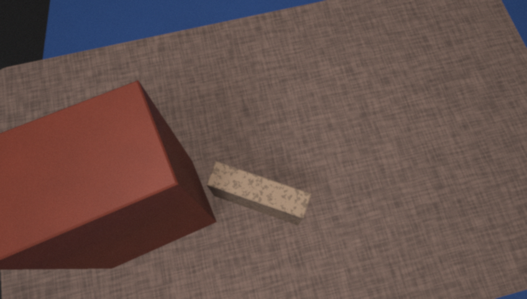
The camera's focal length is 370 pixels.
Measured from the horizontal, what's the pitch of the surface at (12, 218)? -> 0 degrees.
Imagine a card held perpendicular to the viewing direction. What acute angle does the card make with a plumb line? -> 73 degrees.
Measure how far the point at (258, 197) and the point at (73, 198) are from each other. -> 11.7 centimetres.
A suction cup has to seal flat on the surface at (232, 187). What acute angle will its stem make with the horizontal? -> 90 degrees.
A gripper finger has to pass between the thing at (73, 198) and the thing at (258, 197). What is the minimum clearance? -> 0.5 centimetres.
